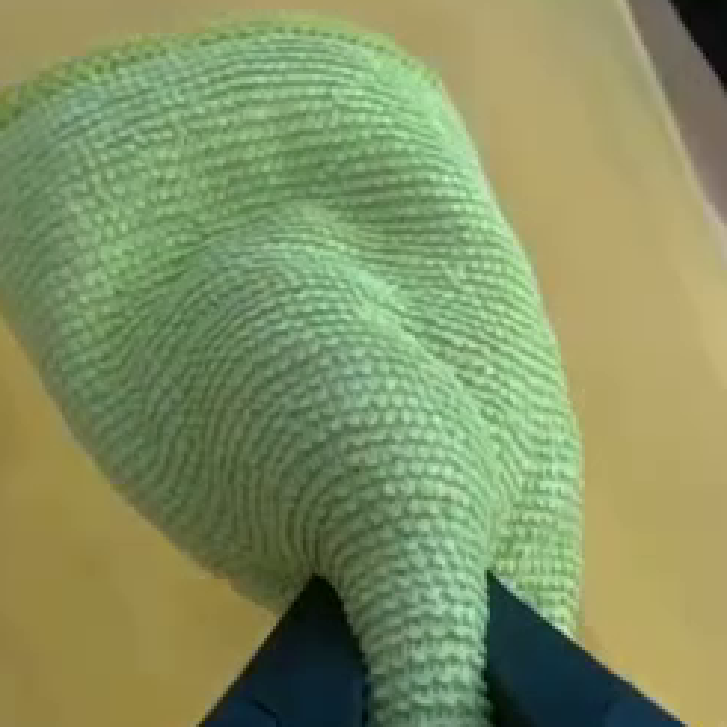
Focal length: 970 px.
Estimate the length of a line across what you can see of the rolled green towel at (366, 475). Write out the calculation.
Actual size ~ 5.2 cm
Endpoints: (204, 566), (562, 367)
Size in pixels = sqrt((562 - 204)**2 + (566 - 367)**2) = 410 px
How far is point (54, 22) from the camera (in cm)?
20.3
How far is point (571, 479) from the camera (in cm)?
12.0
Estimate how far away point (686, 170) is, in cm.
24.2
